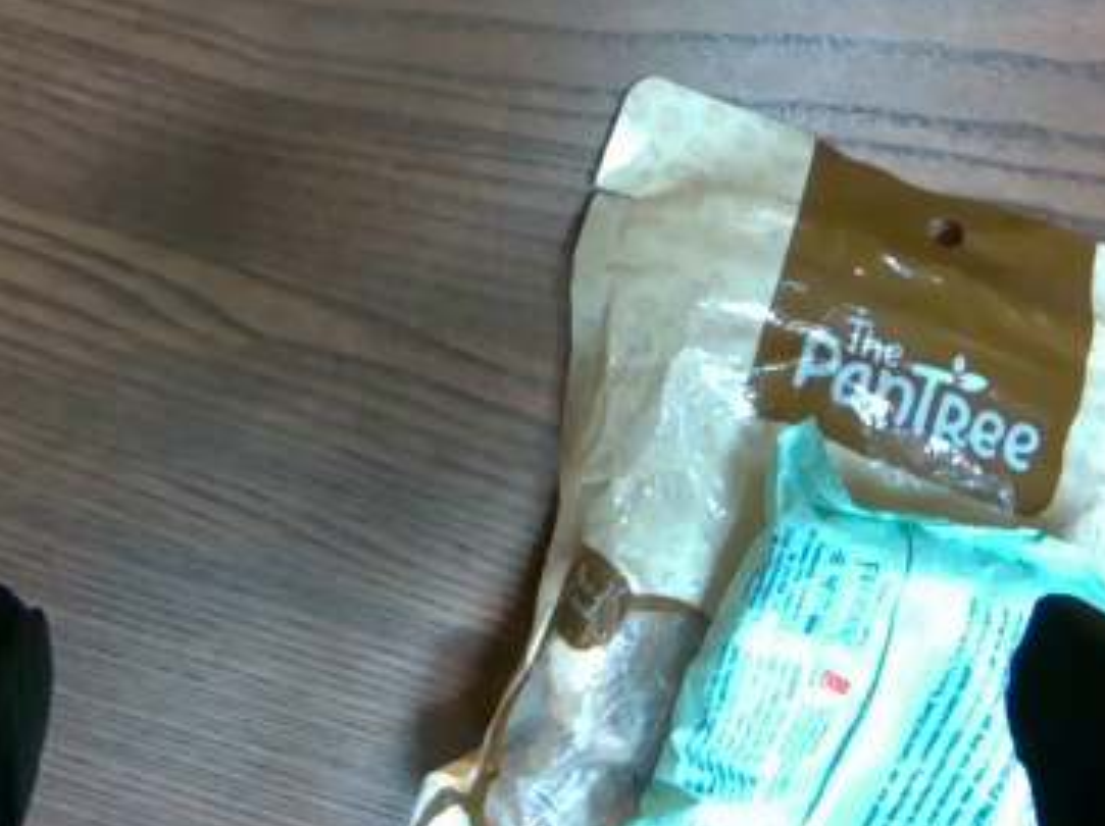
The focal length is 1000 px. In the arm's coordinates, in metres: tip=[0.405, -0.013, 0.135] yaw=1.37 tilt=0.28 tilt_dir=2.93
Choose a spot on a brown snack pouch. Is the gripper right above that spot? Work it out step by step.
Brown snack pouch: at (910, 380)
Spot straight below the gripper: (506, 333)
Offset right in the image: about 0.084 m
Offset up in the image: about -0.003 m
Image right, in the arm's axes = (cos(yaw), sin(yaw)) = (cos(1.37), sin(1.37)) = (0.199, 0.980)
Image up, in the arm's axes = (-sin(yaw), cos(yaw)) = (-0.980, 0.199)
Move = offset right * image right + offset up * image up = 0.084 * (0.199, 0.980) + (-0.003) * (-0.980, 0.199) = (0.020, 0.082) m
Target = tip + move = (0.405, -0.013) + (0.020, 0.082) = (0.425, 0.069) m
Distance to move = sqrt(0.020^2 + 0.082^2) = 0.084 m
Lined up (within 0.02 m)? 0.084 >= 0.02, so no
